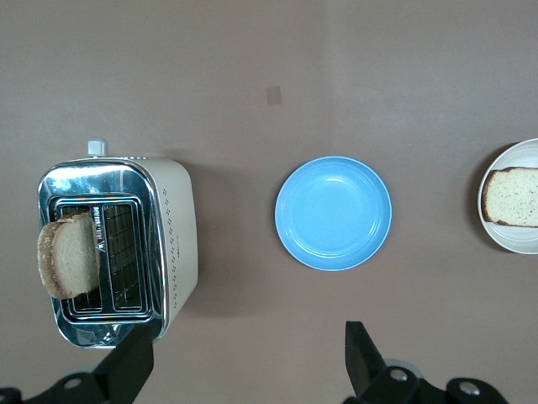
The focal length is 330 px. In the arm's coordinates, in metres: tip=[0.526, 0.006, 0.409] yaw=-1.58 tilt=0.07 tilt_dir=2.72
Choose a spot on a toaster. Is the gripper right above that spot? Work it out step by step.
Toaster: at (137, 198)
Going straight down, the gripper lands at: (272, 203)
Gap right in the picture ≈ -0.159 m
Gap up in the picture ≈ 0.038 m
Picture right, in the arm's axes = (cos(yaw), sin(yaw)) = (cos(-1.58), sin(-1.58)) = (-0.009, -1.000)
Picture up, in the arm's axes = (-sin(yaw), cos(yaw)) = (1.000, -0.009)
Move = gap right × picture right + gap up × picture up = -0.159 × (-0.009, -1.000) + 0.038 × (1.000, -0.009) = (0.039, 0.159) m
New position = tip + move = (0.526, 0.006) + (0.039, 0.159) = (0.565, 0.165) m
Distance to move = √(0.039² + 0.159²) = 0.164 m
Lined up (within 0.02 m)? 0.164 ≥ 0.02, so no
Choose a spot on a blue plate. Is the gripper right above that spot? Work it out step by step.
Blue plate: at (333, 212)
Going straight down, the gripper lands at: (272, 203)
Gap right in the picture ≈ 0.106 m
Gap up in the picture ≈ -0.016 m
Picture right, in the arm's axes = (cos(yaw), sin(yaw)) = (cos(-1.58), sin(-1.58)) = (-0.009, -1.000)
Picture up, in the arm's axes = (-sin(yaw), cos(yaw)) = (1.000, -0.009)
Move = gap right × picture right + gap up × picture up = 0.106 × (-0.009, -1.000) + (-0.016) × (1.000, -0.009) = (-0.017, -0.106) m
New position = tip + move = (0.526, 0.006) + (-0.017, -0.106) = (0.509, -0.100) m
Distance to move = √((-0.017)² + (-0.106)²) = 0.107 m
Lined up (within 0.02 m)? 0.107 ≥ 0.02, so no
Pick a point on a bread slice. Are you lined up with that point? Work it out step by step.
Bread slice: at (68, 254)
Going straight down, the gripper lands at: (272, 203)
Gap right in the picture ≈ -0.237 m
Gap up in the picture ≈ -0.025 m
Picture right, in the arm's axes = (cos(yaw), sin(yaw)) = (cos(-1.58), sin(-1.58)) = (-0.009, -1.000)
Picture up, in the arm's axes = (-sin(yaw), cos(yaw)) = (1.000, -0.009)
Move = gap right × picture right + gap up × picture up = -0.237 × (-0.009, -1.000) + (-0.025) × (1.000, -0.009) = (-0.023, 0.237) m
New position = tip + move = (0.526, 0.006) + (-0.023, 0.237) = (0.503, 0.243) m
Distance to move = √((-0.023)² + 0.237²) = 0.238 m
Lined up (within 0.02 m)? 0.238 ≥ 0.02, so no
